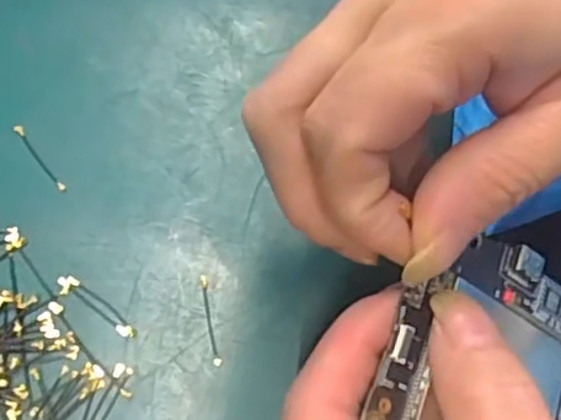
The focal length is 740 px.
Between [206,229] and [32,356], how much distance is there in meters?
0.065

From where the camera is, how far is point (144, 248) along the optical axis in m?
0.229

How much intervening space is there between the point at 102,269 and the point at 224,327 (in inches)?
1.64

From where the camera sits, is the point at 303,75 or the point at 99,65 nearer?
the point at 303,75

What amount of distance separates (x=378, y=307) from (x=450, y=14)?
64 mm

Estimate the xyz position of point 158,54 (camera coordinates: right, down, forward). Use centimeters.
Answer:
(-4.1, -5.2, 24.7)

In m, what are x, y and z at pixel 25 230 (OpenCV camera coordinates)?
(-0.079, 0.006, 0.228)

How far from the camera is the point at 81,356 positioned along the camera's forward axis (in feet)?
0.724

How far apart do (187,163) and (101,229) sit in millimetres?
34

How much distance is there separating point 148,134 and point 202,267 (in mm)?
48

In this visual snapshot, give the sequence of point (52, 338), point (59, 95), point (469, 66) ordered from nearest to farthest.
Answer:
point (469, 66) → point (52, 338) → point (59, 95)

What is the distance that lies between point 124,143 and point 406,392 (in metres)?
0.127

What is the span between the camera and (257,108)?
0.156m

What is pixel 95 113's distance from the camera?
0.242 meters

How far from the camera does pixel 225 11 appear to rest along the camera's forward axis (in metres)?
0.249

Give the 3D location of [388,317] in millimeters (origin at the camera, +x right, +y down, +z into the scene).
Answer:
(23, 23, 163)

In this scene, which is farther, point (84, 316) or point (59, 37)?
point (59, 37)

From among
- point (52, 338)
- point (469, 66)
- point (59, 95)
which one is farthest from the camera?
point (59, 95)

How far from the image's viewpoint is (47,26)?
0.816ft

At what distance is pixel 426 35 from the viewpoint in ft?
0.451

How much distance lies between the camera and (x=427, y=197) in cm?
15.4

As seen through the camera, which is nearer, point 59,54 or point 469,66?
point 469,66

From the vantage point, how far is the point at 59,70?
24.5cm
